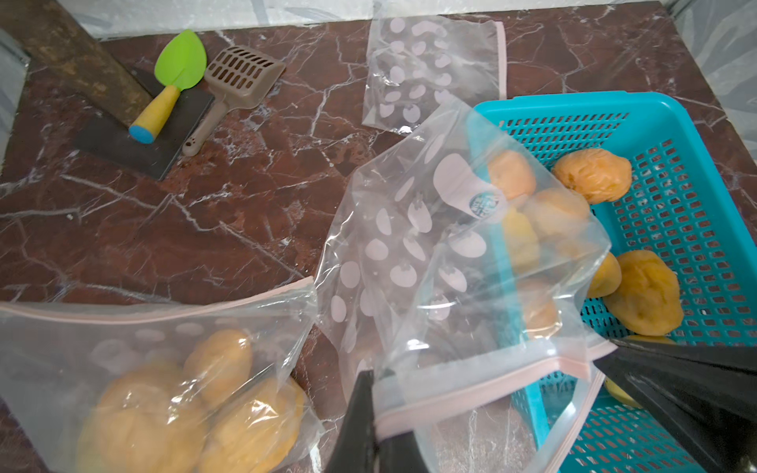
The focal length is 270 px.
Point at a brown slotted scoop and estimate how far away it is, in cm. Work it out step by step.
Pixel: (243, 73)
Edge pixels: (182, 151), (259, 52)
Apparent size = sqrt((259 - 182)^2 + (151 - 52)^2) = 125 px
Physical size ≈ 18.3 cm
Depth = focal length * physical size / apparent size = 270 * 18.3 / 125 = 39.5 cm
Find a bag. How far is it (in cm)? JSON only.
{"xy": [161, 388], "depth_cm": 20.0}
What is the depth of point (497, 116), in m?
0.300
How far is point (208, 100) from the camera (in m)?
0.393
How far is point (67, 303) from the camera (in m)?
0.312
